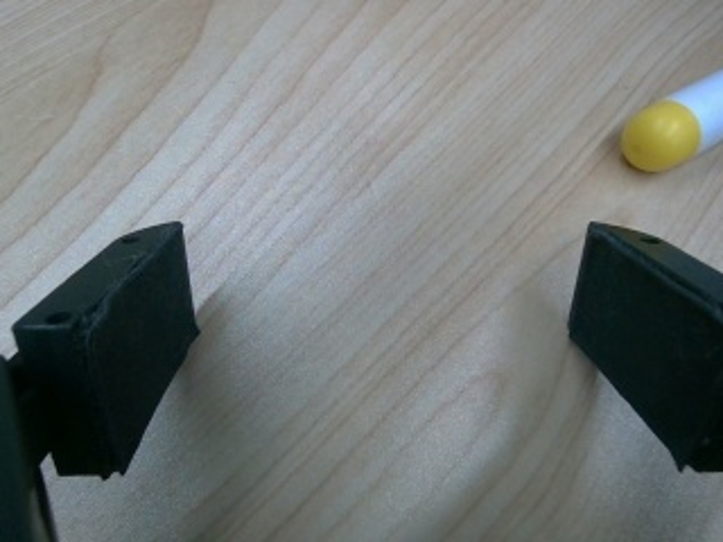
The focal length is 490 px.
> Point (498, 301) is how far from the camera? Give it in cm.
10.5cm or so.
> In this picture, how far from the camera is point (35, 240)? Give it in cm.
Approximately 10.8cm.
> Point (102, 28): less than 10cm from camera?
nope
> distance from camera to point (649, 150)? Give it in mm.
Roughly 110mm from the viewpoint.
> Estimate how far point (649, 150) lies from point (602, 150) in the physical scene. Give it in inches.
Around 0.5in, point to point.
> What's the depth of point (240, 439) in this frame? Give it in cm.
That's 9.2cm.
